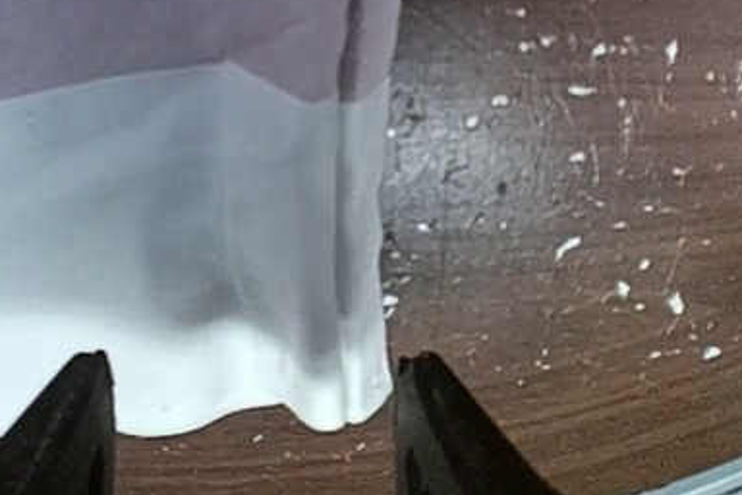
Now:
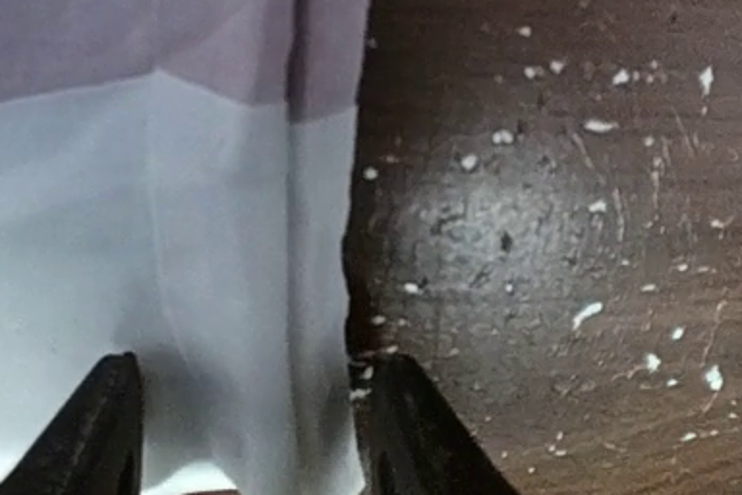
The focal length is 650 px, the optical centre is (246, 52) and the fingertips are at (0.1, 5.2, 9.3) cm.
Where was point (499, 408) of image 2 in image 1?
[494, 328]
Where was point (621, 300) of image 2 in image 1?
[596, 236]
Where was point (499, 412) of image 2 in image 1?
[494, 332]
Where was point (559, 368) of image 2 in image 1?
[544, 293]
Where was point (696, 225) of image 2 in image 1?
[660, 172]
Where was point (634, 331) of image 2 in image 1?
[607, 262]
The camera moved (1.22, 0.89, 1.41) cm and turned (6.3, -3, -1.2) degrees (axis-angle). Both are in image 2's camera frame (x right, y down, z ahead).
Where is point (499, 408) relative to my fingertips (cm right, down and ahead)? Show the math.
In image 1: (494, 328)
Lens distortion: too large to triangulate
Depth by eye ≈ 10.3 cm
Right of the camera ≈ 4.7 cm
Down from the camera ≈ 6.7 cm
From the fingertips = (right, down, depth) - fingertips = (4.7, 6.7, 10.3) - (0.1, 5.2, 9.3) = (4.6, 1.5, 1.0) cm
Between the fingers? maybe
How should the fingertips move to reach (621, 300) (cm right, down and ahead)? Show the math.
In image 1: (596, 236)
Lens distortion: too large to triangulate
Depth by eye ≈ 9.9 cm
Right of the camera ≈ 6.8 cm
Down from the camera ≈ 4.5 cm
From the fingertips = (right, down, depth) - fingertips = (6.8, 4.5, 9.9) - (0.1, 5.2, 9.3) = (6.7, -0.7, 0.6) cm
Between the fingers? no
